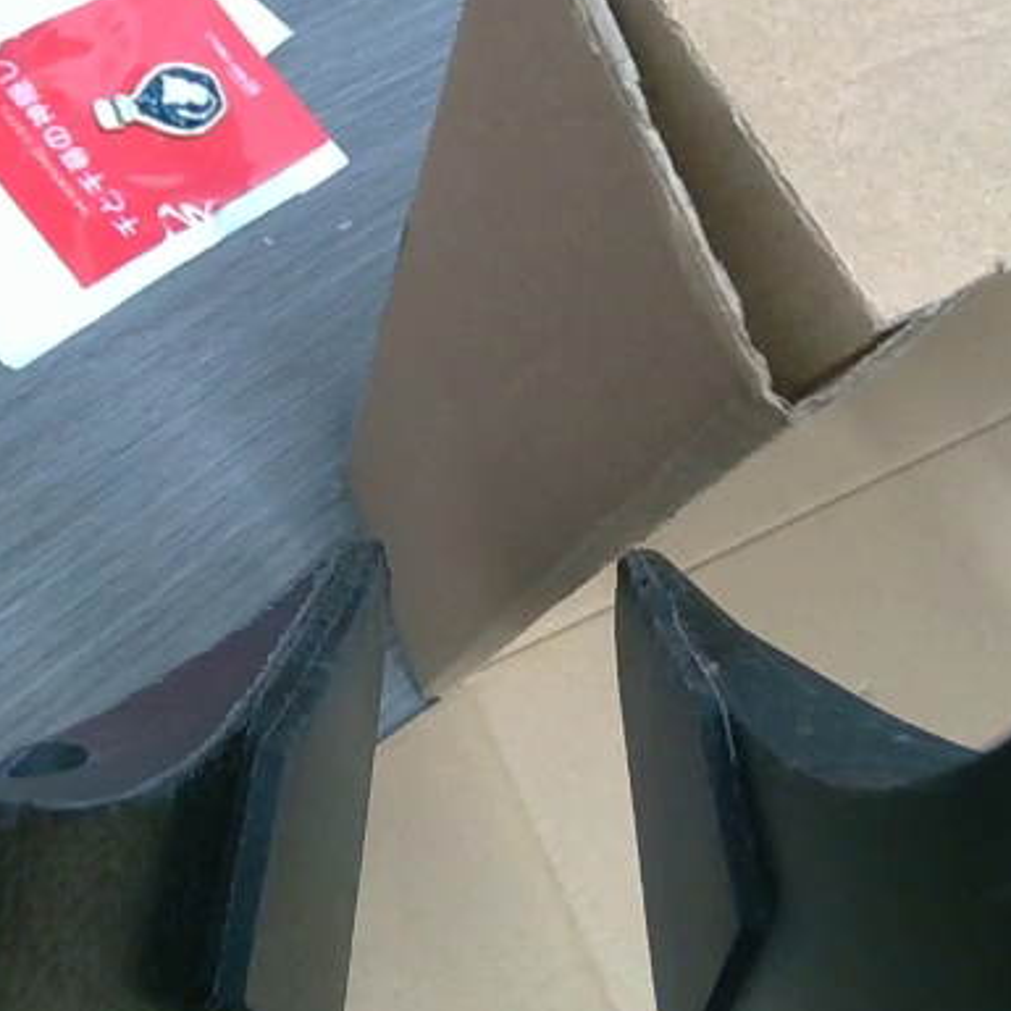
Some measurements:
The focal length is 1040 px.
the red card at column 132, row 114 vs the cardboard at column 844, row 72 farther: the red card
the red card at column 132, row 114 real width: 7.7 cm
measured distance the cardboard at column 844, row 72 to the red card at column 132, row 114: 22.3 cm
